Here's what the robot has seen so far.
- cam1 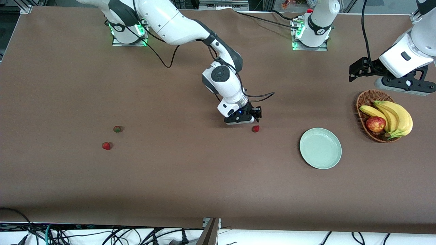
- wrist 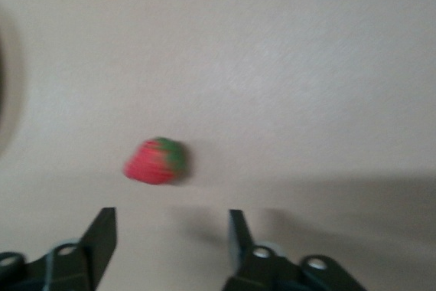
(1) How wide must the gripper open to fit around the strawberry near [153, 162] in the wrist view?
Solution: 0.032 metres
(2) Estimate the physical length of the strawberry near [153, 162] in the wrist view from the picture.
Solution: 0.046 metres
